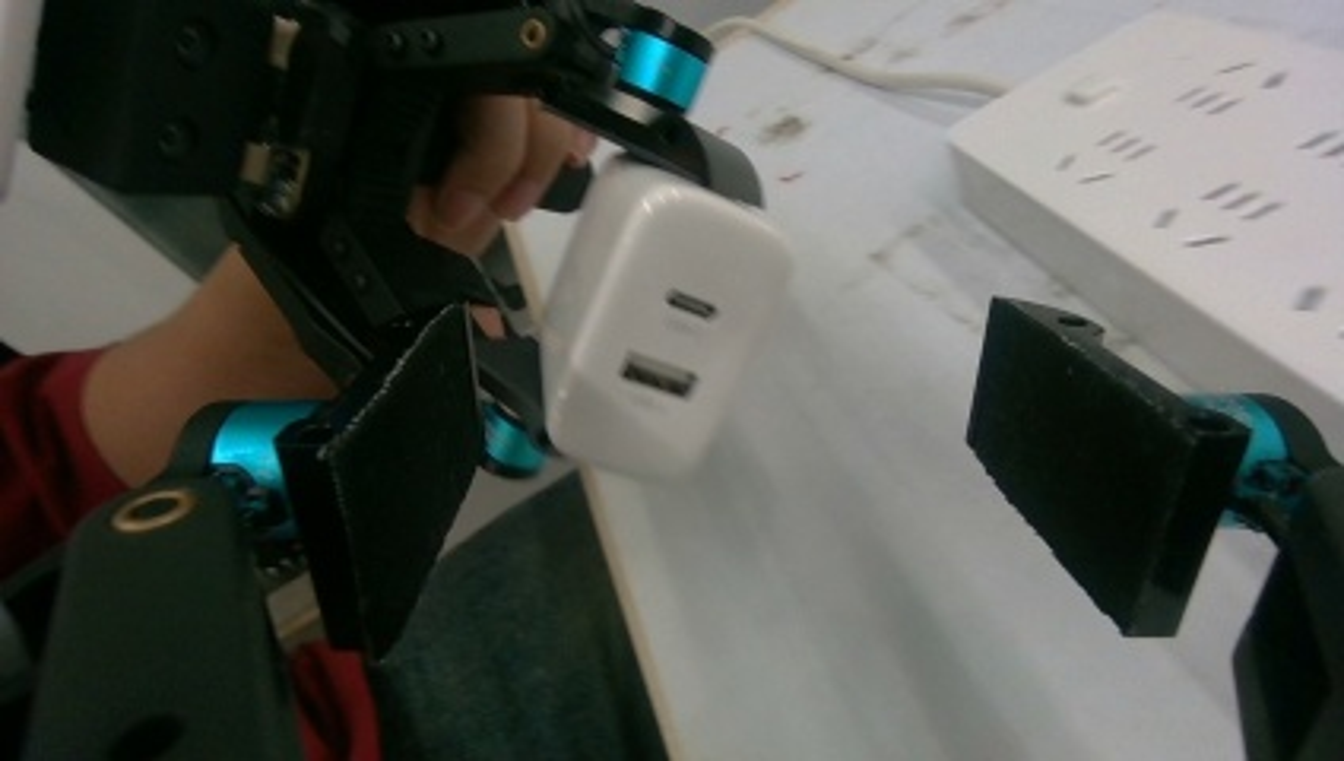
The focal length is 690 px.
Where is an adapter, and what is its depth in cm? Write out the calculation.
Pixel: (670, 286)
Endpoints: (601, 463), (705, 191)
Size in pixels = sqrt((705 - 601)**2 + (463 - 191)**2) = 291 px
True size ~ 4.7 cm
Distance = focal length * true size / size in pixels = 690 * 4.7 / 291 = 11.1 cm
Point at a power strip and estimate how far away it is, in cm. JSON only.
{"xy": [1149, 166], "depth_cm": 19.7}
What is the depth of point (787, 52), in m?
0.463
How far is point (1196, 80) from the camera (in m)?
0.211
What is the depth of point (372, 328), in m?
0.155
